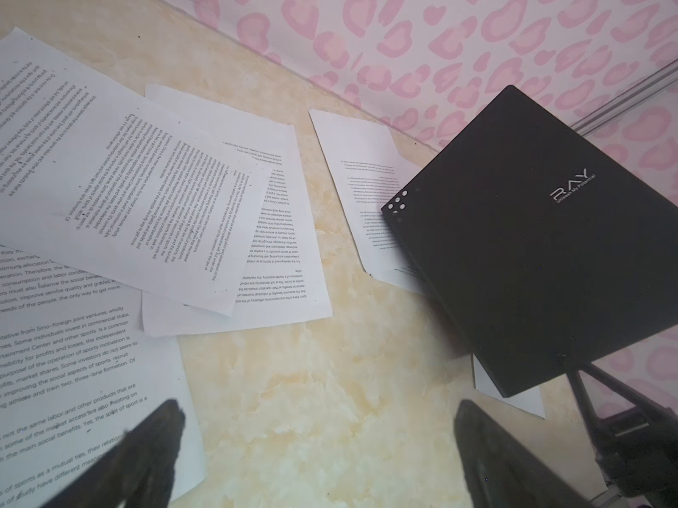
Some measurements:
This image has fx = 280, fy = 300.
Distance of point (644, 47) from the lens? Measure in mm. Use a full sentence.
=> Point (644, 47) appears at a camera distance of 627 mm.
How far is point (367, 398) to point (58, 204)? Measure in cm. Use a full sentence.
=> The segment joining point (367, 398) and point (58, 204) has a length of 37.7 cm.
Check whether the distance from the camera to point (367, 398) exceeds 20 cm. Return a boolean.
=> true
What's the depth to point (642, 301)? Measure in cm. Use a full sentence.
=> Seen from the camera, point (642, 301) lies at a depth of 31.1 cm.
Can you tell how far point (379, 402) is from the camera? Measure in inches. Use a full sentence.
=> The depth of point (379, 402) is 14.4 in.
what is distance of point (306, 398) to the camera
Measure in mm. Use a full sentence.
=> From where the picture was taken, point (306, 398) is about 310 mm away.
